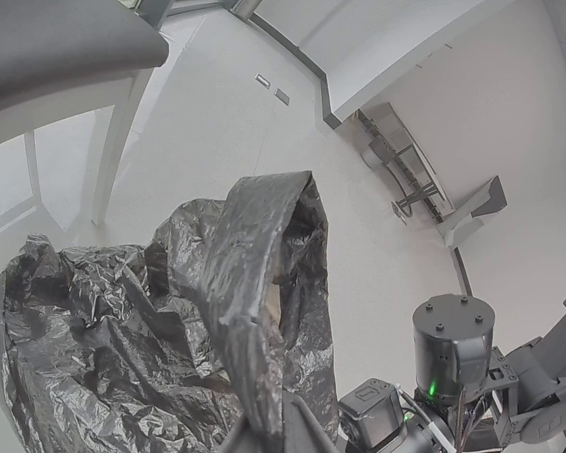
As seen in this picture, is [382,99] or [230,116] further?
[382,99]

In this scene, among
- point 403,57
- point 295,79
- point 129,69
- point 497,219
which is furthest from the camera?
point 497,219

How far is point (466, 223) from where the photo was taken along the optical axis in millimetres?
3362

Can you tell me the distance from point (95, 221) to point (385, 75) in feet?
6.54

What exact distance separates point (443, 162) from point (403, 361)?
9.276 ft

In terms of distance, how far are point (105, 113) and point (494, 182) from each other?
165.77 inches

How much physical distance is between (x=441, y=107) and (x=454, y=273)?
2.27 metres

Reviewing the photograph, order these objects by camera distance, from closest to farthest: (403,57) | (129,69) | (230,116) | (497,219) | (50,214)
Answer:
(129,69)
(50,214)
(230,116)
(403,57)
(497,219)

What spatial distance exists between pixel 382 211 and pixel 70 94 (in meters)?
1.97

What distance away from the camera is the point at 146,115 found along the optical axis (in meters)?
0.77

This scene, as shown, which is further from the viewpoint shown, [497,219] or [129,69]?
[497,219]

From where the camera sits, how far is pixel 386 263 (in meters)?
1.50

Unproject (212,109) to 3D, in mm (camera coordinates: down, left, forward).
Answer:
(-526, 302, 1046)

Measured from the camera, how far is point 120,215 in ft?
1.84

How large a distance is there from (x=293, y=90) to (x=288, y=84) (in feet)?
0.21

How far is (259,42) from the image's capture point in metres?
2.04

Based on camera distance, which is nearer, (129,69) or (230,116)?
(129,69)

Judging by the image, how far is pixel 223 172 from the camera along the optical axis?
2.935 ft

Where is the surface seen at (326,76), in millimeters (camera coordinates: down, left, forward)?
(-1689, -491, 2611)

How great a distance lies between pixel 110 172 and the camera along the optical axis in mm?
397

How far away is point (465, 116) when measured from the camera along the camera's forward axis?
249.2 cm

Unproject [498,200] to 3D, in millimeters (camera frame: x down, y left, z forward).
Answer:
(-501, -3184, 3058)

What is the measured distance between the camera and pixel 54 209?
44.6 cm
